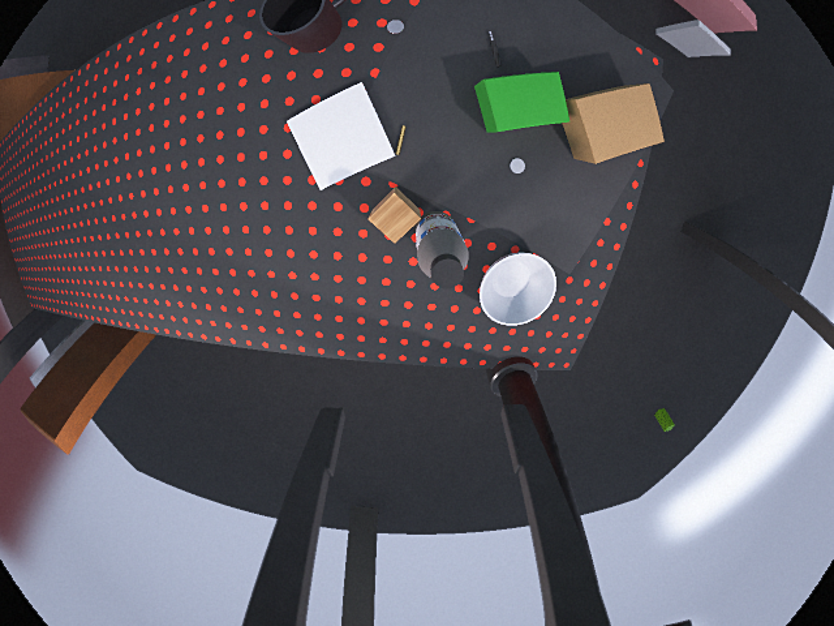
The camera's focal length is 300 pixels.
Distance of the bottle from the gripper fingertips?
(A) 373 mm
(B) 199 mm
B
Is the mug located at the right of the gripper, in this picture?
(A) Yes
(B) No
B
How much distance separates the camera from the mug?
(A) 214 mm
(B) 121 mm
A
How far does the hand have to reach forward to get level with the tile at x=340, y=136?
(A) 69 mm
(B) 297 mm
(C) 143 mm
B
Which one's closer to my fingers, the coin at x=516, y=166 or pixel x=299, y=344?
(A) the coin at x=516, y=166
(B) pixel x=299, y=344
A
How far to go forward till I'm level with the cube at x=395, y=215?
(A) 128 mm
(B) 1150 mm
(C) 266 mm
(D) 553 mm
C
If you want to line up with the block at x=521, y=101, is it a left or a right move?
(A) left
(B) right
B
